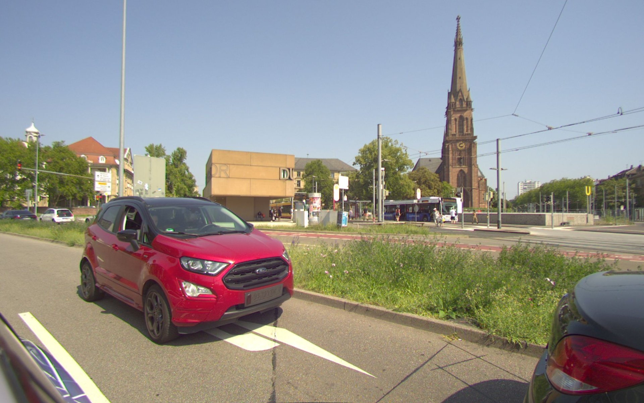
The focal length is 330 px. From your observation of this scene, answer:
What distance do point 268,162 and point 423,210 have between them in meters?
19.1

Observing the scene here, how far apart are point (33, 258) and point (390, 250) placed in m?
10.8

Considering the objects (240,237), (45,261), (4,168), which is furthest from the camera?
(4,168)

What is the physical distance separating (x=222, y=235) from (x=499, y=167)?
92.3 ft

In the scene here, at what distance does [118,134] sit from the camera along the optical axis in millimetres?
13711

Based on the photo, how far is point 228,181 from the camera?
35.6 metres

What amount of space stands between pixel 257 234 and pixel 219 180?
32.3 meters

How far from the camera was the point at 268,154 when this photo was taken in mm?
37302

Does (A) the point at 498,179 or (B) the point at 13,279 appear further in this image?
(A) the point at 498,179

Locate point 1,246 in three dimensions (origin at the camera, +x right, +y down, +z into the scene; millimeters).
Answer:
(-13109, 1861, 13910)

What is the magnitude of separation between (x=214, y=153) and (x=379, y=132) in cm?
1950

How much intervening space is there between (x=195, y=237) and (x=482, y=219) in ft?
152

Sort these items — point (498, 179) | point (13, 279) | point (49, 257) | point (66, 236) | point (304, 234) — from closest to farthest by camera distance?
1. point (13, 279)
2. point (49, 257)
3. point (66, 236)
4. point (304, 234)
5. point (498, 179)

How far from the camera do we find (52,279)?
7036 mm

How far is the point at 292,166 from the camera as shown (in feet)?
126

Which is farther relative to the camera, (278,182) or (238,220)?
(278,182)

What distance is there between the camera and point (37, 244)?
14740 mm

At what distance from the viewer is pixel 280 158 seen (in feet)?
124

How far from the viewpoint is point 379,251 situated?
266 inches

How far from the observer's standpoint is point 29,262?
9.36 m

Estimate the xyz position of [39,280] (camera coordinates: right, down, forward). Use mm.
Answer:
(-5710, 1602, 6880)

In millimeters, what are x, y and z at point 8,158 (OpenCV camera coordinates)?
(-73582, -9783, 79886)

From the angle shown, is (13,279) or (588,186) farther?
(588,186)
